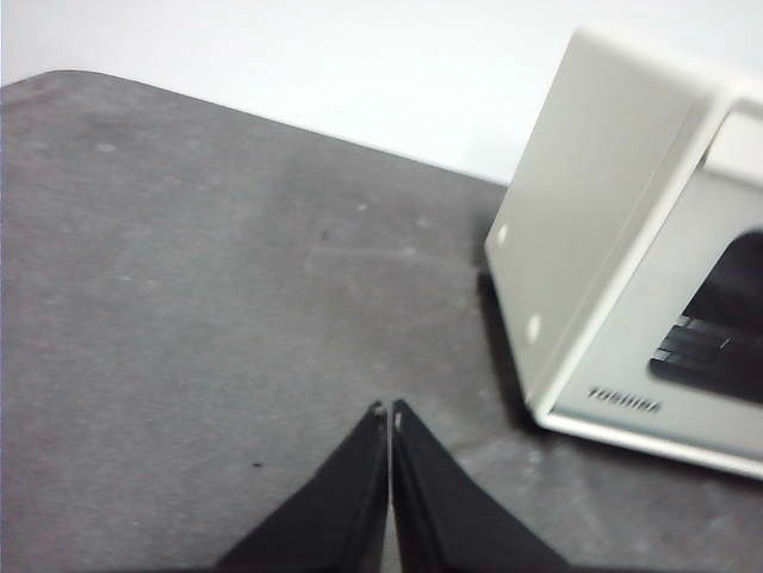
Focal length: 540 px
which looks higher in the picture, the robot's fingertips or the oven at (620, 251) The oven at (620, 251) is higher in the picture.
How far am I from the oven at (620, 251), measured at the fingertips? The fingertips are 165 millimetres from the oven at (620, 251).
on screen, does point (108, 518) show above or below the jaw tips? In the picture, point (108, 518) is below the jaw tips.
